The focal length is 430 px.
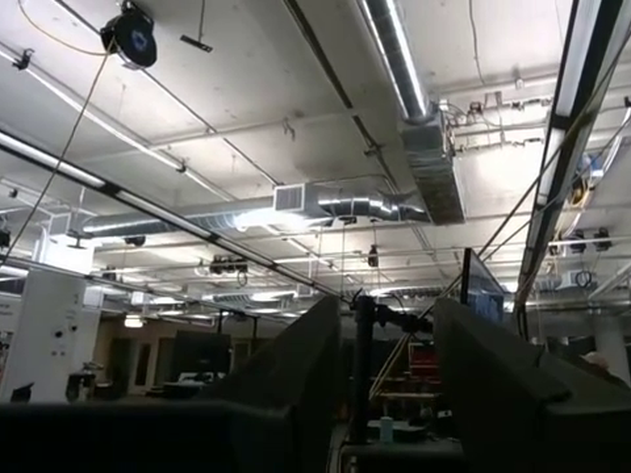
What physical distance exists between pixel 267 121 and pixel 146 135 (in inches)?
35.68

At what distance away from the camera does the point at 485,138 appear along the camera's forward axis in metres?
2.808

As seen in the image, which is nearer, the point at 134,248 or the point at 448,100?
the point at 448,100

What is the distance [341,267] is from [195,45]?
10.726ft

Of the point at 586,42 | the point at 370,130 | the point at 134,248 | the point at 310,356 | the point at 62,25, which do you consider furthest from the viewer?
the point at 134,248

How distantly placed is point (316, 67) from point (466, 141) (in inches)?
45.54

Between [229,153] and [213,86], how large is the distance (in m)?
0.689

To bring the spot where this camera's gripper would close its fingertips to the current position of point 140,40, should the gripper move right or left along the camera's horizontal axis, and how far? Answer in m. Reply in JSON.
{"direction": "left", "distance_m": 0.850}

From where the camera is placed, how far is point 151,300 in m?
5.015

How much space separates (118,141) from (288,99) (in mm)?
1341

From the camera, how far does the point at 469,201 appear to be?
359.9cm

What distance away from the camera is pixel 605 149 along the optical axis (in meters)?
2.887

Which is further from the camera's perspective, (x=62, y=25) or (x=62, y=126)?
(x=62, y=126)

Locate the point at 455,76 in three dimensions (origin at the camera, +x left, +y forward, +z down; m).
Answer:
(-0.786, 2.329, -0.896)

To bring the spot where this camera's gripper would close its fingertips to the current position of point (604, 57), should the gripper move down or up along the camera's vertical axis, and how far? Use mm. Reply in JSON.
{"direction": "up", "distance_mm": 724}

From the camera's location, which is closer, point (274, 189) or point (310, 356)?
point (310, 356)

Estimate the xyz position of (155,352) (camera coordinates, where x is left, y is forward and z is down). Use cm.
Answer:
(170.8, 471.0, 125.3)

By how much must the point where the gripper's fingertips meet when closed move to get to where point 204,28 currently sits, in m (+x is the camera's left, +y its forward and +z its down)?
(0.583, 2.120, -1.086)

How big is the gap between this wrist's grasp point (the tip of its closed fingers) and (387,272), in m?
5.009

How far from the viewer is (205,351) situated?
4607 mm

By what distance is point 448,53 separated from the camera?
2.190m

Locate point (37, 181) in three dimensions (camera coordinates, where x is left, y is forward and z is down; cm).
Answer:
(230.2, 371.7, -45.3)

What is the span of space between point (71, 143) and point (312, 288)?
2.917 m

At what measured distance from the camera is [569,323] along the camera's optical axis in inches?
174.70

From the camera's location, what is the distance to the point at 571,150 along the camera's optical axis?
217.2 cm

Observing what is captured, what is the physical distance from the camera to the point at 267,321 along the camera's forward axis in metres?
5.072

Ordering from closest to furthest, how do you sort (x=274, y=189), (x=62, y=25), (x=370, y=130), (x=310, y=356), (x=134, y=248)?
(x=310, y=356) < (x=62, y=25) < (x=370, y=130) < (x=274, y=189) < (x=134, y=248)
